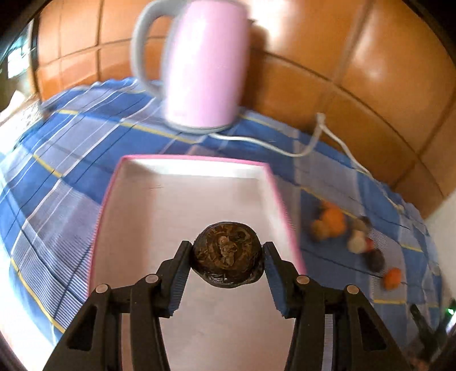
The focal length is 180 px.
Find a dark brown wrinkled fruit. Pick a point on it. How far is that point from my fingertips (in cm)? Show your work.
Where the fingertips would meet: at (226, 244), depth ≈ 13.1 cm
Dark brown wrinkled fruit: at (227, 256), depth ≈ 9.1 cm
Forward = object depth − fingertip depth = 9.1 − 13.1 = -4.0 cm
Right of the fingertips ≈ 0.1 cm
Down from the fingertips ≈ -0.3 cm
Distance = √(forward² + right² + down²) = √((-4.0)² + 0.1² + (-0.3)²) = 4.0 cm
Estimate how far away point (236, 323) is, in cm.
13.0
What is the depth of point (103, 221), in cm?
13.5
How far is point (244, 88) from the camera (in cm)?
37.6
